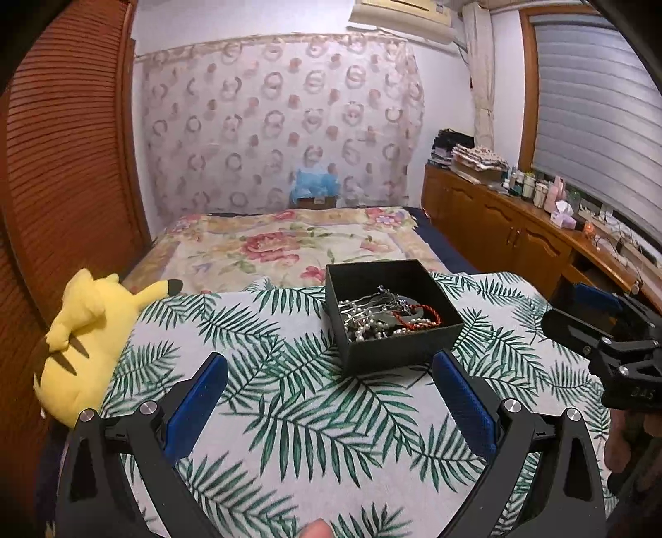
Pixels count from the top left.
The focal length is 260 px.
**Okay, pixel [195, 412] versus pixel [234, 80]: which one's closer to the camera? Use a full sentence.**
When pixel [195, 412] and pixel [234, 80] are compared by distance to the camera, the closer is pixel [195, 412].

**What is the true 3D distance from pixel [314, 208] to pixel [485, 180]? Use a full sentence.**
The actual distance between pixel [314, 208] and pixel [485, 180] is close to 1258 mm.

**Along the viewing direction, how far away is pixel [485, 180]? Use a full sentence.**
The image puts pixel [485, 180] at a depth of 1412 mm.

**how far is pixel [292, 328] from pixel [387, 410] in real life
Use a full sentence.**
Measured point to point, pixel [387, 410] and pixel [292, 328] are 148 mm apart.

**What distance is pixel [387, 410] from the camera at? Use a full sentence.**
The distance between the lens and pixel [387, 410] is 219 mm.

